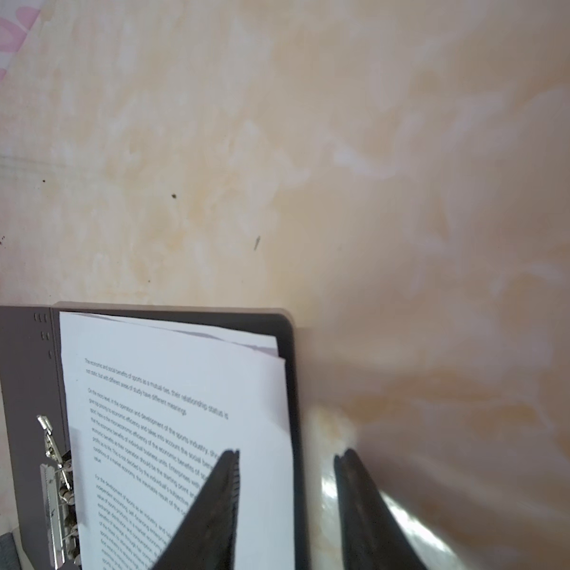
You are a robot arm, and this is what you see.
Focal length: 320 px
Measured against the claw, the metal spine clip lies left.
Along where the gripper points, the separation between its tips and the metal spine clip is 10.1 cm.
